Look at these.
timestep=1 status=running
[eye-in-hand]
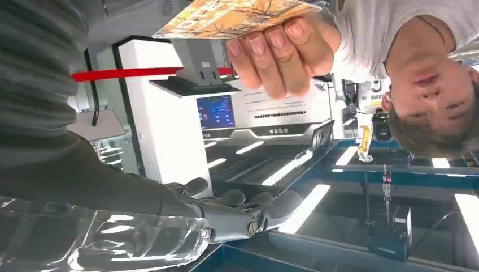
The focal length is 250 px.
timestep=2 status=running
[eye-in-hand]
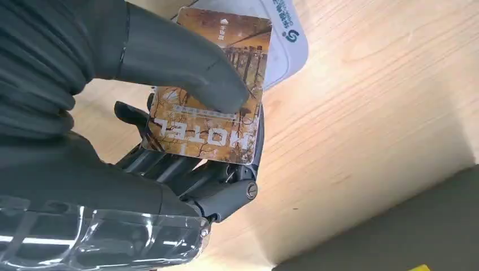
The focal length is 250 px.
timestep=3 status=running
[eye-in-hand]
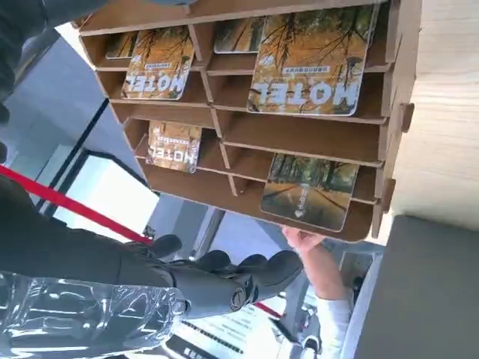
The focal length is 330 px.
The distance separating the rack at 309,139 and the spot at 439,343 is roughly 0.3 meters.
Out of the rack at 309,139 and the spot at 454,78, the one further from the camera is the spot at 454,78.
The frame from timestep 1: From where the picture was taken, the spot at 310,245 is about 2.3 meters away.
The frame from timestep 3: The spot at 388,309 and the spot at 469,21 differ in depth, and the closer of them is the spot at 469,21.
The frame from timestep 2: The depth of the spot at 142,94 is 0.2 meters.
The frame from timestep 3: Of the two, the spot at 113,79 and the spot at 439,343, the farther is the spot at 439,343.
